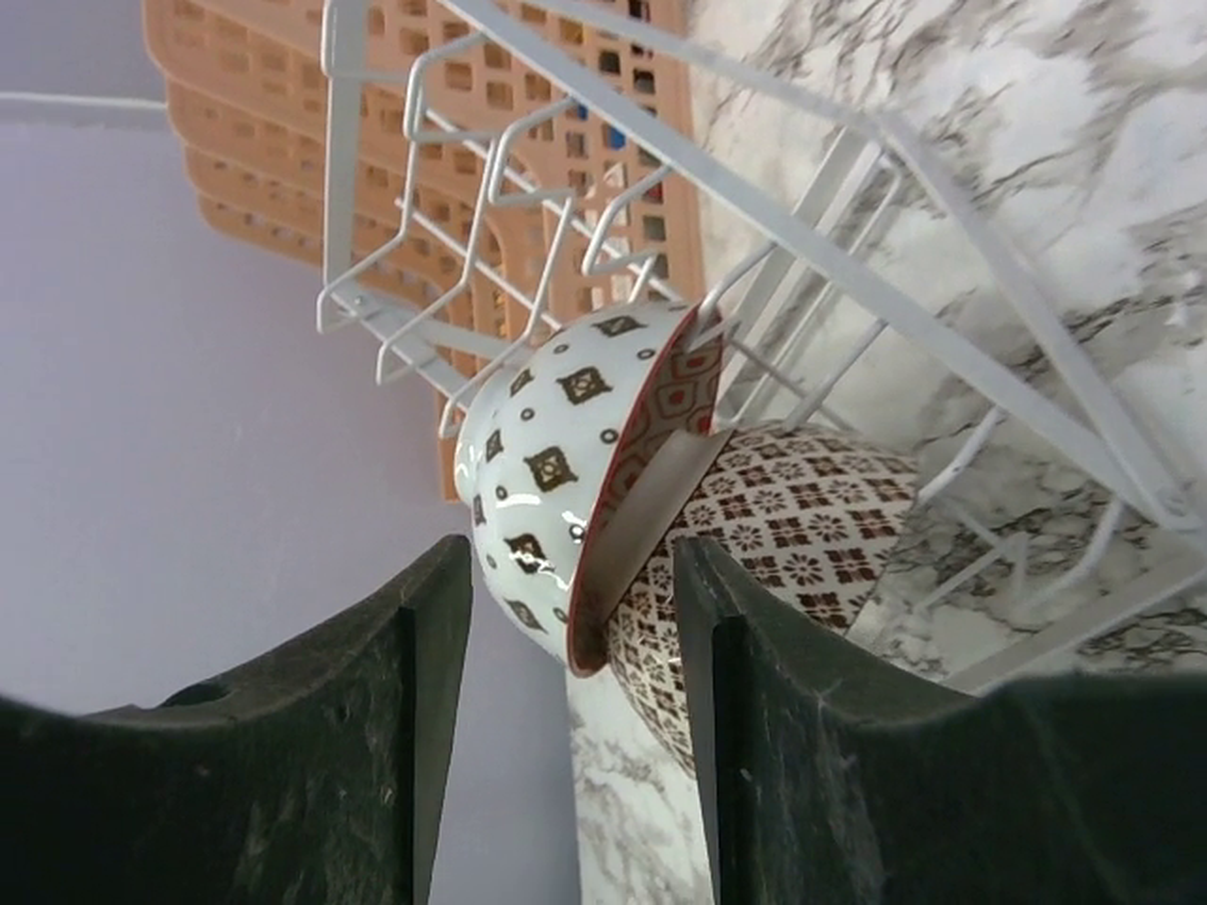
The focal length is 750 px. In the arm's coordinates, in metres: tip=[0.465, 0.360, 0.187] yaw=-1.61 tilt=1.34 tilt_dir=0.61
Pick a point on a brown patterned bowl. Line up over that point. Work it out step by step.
Brown patterned bowl: at (806, 504)
Spot straight below the gripper: (853, 531)
Offset right in the image ≈ -0.009 m
Offset up in the image ≈ 0.006 m
Image right, in the arm's axes = (cos(yaw), sin(yaw)) = (cos(-1.61), sin(-1.61)) = (-0.039, -0.999)
Image up, in the arm's axes = (-sin(yaw), cos(yaw)) = (0.999, -0.039)
Move = offset right * image right + offset up * image up = -0.009 * (-0.039, -0.999) + 0.006 * (0.999, -0.039) = (0.006, 0.009) m
Goal = tip + move = (0.465, 0.360) + (0.006, 0.009) = (0.471, 0.369) m
Length of the move = sqrt(0.006^2 + 0.009^2) = 0.011 m
Already lined up (within 0.02 m)? 0.011 < 0.02, so yes
